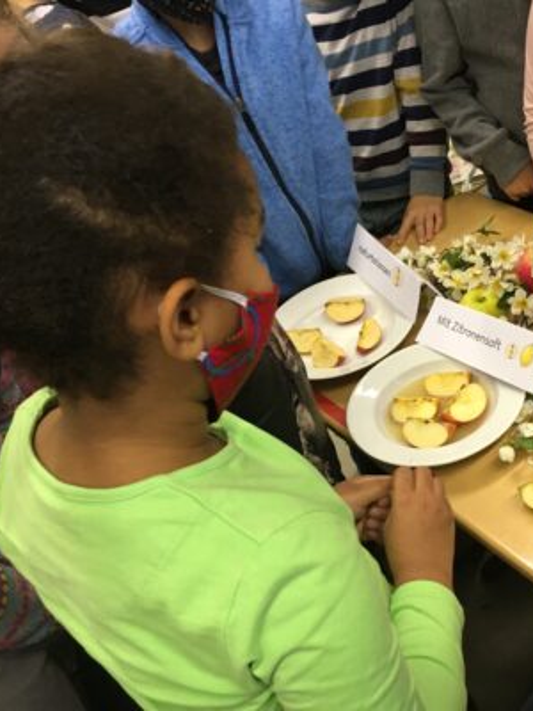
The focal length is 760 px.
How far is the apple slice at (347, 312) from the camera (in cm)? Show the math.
Endpoints: (323, 312), (366, 306)
True span: about 8.5 cm
Apparent span = sqrt((366 - 323)^2 + (312 - 306)^2) = 43 px
Depth = focal length * true span / apparent span = 760 * 8.5 / 43 = 150.2 cm
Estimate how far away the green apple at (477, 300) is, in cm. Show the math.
Endpoints: (461, 297), (500, 309)
True span: about 7.6 cm
Apparent span = sqrt((500 - 461)^2 + (309 - 297)^2) = 41 px
Depth = focal length * true span / apparent span = 760 * 7.6 / 41 = 140.9 cm
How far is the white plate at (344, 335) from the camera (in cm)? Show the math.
Endpoints: (309, 378), (413, 319)
True span: about 23.7 cm
Apparent span = sqrt((413 - 309)^2 + (378 - 319)^2) = 120 px
Depth = focal length * true span / apparent span = 760 * 23.7 / 120 = 150.1 cm
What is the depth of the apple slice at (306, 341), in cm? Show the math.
Endpoints: (286, 334), (322, 334)
True span: about 6.9 cm
Apparent span = 322 - 286 = 36 px
Depth = focal length * true span / apparent span = 760 * 6.9 / 36 = 145.7 cm
